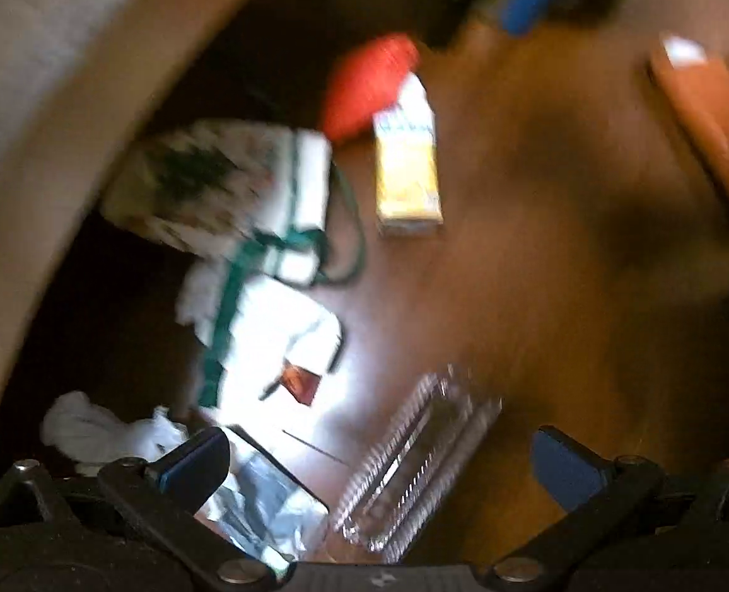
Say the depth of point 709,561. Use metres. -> Close to 0.048 m.
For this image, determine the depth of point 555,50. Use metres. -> Roughly 0.428 m from the viewpoint.
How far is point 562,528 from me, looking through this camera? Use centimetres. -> Maybe 6.7 cm.
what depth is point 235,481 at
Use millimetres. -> It's 319 mm away.
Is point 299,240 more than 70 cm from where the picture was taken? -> No.
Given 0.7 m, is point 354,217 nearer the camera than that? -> Yes.
